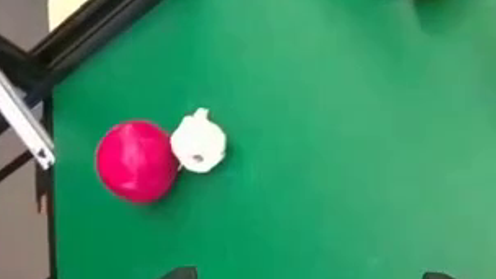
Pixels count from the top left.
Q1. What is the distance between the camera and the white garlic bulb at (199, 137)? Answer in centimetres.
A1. Roughly 42.0 centimetres from the viewpoint.

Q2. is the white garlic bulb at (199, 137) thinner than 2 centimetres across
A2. No.

